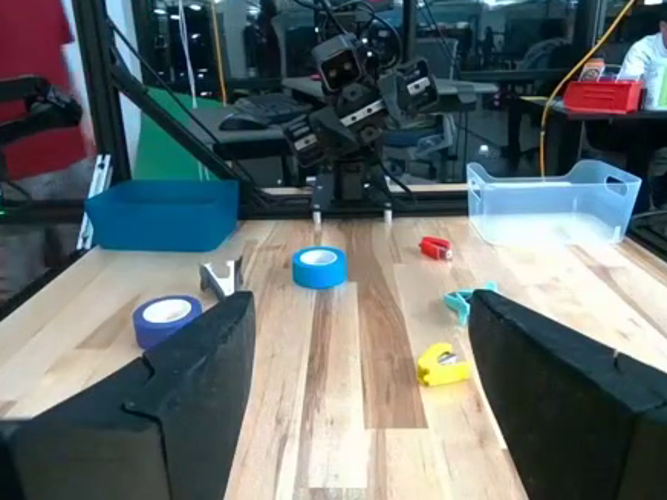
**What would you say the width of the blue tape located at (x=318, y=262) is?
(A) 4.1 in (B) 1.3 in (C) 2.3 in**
C

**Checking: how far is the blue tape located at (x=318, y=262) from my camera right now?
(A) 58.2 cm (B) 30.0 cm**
A

